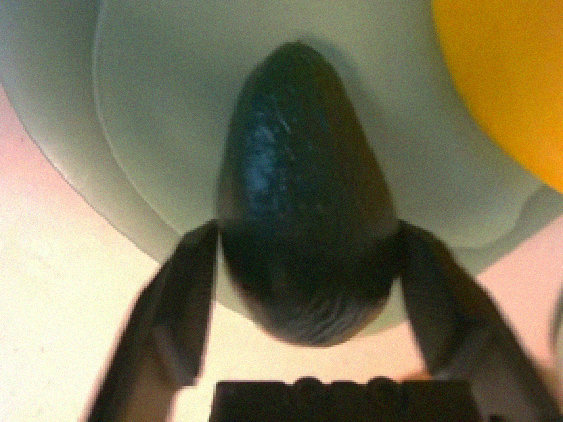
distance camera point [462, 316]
7.7 centimeters

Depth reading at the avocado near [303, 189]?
9.5 centimeters

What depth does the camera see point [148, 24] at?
11.5 centimeters

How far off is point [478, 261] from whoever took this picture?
16.3 centimeters

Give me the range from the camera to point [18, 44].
11.9 centimeters

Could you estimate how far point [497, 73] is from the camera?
11.5 centimeters

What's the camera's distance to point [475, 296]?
8.1 centimeters

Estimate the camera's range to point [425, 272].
9.6 centimeters

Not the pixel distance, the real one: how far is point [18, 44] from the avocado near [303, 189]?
11.2 centimeters

